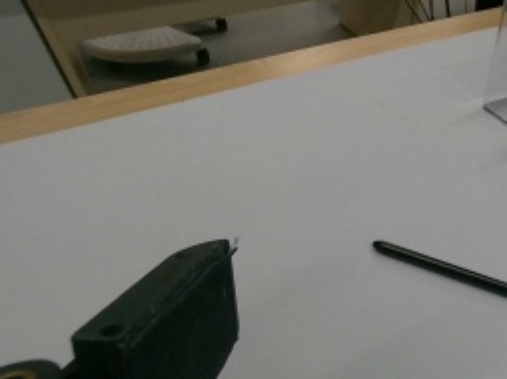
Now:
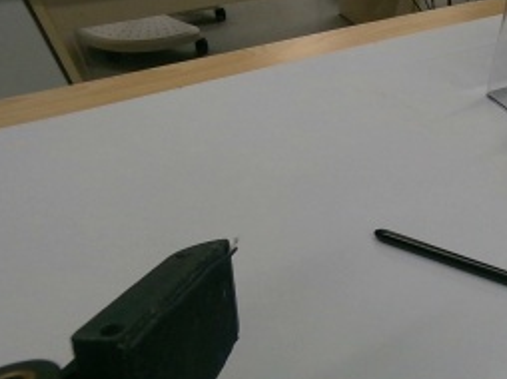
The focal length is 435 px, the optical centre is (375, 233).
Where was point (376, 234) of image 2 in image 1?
[374, 245]
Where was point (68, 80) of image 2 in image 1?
[72, 93]
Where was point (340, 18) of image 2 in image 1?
[340, 29]
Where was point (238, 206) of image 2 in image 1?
[238, 217]
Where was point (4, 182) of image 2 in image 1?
[9, 194]
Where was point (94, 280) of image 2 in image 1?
[96, 291]
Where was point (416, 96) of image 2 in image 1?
[413, 108]
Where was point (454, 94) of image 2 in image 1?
[451, 106]
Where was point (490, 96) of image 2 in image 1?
[486, 108]
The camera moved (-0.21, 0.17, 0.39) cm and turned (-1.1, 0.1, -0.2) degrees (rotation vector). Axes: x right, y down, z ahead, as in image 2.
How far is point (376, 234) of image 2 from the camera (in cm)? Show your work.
Match in image 1: (374, 245)
Lens distortion: small
Without the rotation = (374, 245) rotated by (1.1, -0.1, 0.2) degrees = (373, 237)
Shift in x = 373 - 376 = -3 px, too small to triangulate
Depth ~ 26.0 cm
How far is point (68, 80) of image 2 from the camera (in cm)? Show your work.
Match in image 1: (72, 93)
Lens distortion: small
Without the rotation = (72, 93) rotated by (1.1, -0.1, 0.2) degrees = (69, 82)
Shift in y = 82 - 80 = 2 px, too small to triangulate
Depth ~ 120.3 cm
